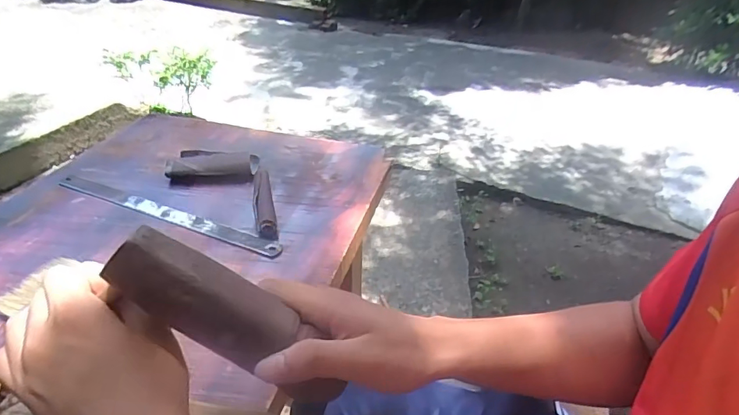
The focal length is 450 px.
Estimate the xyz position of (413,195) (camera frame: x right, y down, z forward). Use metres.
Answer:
(0.197, -0.052, 2.002)

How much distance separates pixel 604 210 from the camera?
7.441 ft

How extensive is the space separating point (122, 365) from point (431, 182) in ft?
6.381

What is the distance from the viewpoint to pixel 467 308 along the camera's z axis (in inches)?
58.97

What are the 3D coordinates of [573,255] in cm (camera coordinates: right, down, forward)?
(86.3, 20.5, 190.7)

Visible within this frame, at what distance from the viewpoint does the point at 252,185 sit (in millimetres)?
542

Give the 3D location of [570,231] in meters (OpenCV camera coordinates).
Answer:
(0.936, 0.111, 2.093)

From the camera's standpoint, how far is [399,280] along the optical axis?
1.576 meters

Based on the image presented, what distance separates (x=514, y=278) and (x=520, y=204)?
573 millimetres

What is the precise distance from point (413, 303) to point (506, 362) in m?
1.159

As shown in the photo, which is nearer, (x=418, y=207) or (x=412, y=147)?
(x=418, y=207)

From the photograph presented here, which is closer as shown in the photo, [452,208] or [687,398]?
[687,398]

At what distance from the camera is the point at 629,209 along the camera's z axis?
2294 millimetres

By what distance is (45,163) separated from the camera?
2.401m

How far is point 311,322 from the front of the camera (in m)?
0.300

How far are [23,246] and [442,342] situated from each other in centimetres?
43.0

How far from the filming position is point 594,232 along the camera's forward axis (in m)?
2.094

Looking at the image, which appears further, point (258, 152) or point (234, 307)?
point (258, 152)

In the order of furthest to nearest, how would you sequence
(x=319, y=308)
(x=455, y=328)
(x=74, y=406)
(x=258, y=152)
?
(x=258, y=152)
(x=455, y=328)
(x=319, y=308)
(x=74, y=406)

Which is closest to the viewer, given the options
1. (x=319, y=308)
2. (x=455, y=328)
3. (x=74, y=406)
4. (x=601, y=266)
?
(x=74, y=406)

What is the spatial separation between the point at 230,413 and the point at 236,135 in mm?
432

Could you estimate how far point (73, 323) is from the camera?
25.3 cm

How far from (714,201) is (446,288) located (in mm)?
1794
